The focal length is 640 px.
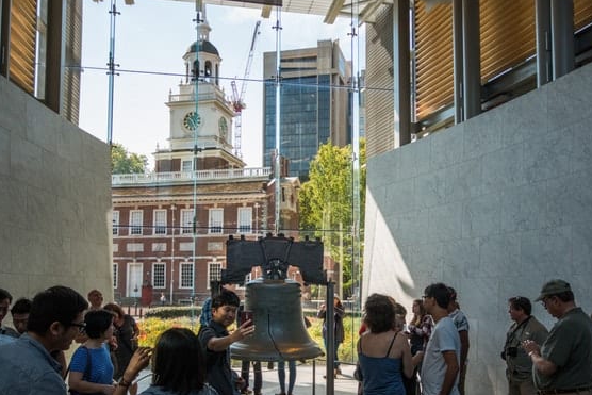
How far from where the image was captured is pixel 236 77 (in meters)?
12.4

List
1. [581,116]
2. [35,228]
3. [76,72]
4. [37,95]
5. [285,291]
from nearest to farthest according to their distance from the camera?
[285,291] → [581,116] → [35,228] → [37,95] → [76,72]

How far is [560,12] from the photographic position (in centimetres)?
661

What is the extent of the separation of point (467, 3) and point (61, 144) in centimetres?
571

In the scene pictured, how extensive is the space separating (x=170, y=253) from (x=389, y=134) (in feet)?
15.1

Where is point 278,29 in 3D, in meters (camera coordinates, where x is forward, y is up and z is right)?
(12.96, 3.42, -0.36)

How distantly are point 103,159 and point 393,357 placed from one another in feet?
24.7

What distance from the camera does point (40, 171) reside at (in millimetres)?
7773

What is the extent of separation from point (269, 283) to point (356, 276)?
353 inches

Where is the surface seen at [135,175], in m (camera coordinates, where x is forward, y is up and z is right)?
(12.07, 0.42, -3.04)

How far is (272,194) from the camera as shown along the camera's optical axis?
12564mm

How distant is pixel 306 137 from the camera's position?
1296 centimetres

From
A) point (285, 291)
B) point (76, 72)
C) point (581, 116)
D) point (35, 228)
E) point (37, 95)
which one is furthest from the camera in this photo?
point (76, 72)

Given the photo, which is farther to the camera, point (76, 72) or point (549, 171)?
point (76, 72)

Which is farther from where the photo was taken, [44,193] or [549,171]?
[44,193]

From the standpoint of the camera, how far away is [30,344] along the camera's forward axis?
6.38 feet

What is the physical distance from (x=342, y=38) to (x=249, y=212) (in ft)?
13.5

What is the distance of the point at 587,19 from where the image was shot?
6701 millimetres

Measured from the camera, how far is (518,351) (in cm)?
554

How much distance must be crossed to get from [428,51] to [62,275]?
643 centimetres

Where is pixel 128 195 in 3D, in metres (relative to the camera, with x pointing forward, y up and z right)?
(12.01, 0.04, -3.16)

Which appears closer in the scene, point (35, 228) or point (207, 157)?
point (35, 228)

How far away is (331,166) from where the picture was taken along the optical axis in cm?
1288
